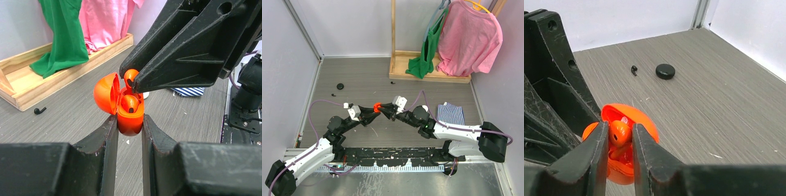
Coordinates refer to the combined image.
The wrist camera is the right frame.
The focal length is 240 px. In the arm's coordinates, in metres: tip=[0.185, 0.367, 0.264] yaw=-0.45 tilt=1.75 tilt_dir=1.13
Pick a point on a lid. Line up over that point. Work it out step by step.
Lid: at (642, 118)
Going straight down, the gripper lands at: (620, 128)
Gap right in the image ≈ 0.015 m
Gap up in the image ≈ 0.012 m
Image right, in the arm's axes = (cos(yaw), sin(yaw)) = (cos(-0.45), sin(-0.45)) = (0.900, -0.435)
Image up, in the arm's axes = (-sin(yaw), cos(yaw)) = (0.435, 0.900)
Move = gap right × image right + gap up × image up = 0.015 × (0.900, -0.435) + 0.012 × (0.435, 0.900) = (0.019, 0.004) m
New position = tip + move = (0.185, 0.367) + (0.019, 0.004) = (0.204, 0.371) m
Length of the move = √(0.019² + 0.004²) = 0.019 m
Already lined up (within 0.02 m)? 0.019 < 0.02, so yes
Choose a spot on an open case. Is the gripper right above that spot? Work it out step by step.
Open case: at (622, 171)
Going straight down, the gripper lands at: (620, 128)
Gap right in the image ≈ 0.003 m
Gap up in the image ≈ -0.014 m
Image right, in the arm's axes = (cos(yaw), sin(yaw)) = (cos(-0.45), sin(-0.45)) = (0.900, -0.435)
Image up, in the arm's axes = (-sin(yaw), cos(yaw)) = (0.435, 0.900)
Move = gap right × image right + gap up × image up = 0.003 × (0.900, -0.435) + (-0.014) × (0.435, 0.900) = (-0.003, -0.014) m
New position = tip + move = (0.185, 0.367) + (-0.003, -0.014) = (0.182, 0.353) m
Length of the move = √((-0.003)² + (-0.014)²) = 0.014 m
Lined up (within 0.02 m)? 0.014 < 0.02, so yes
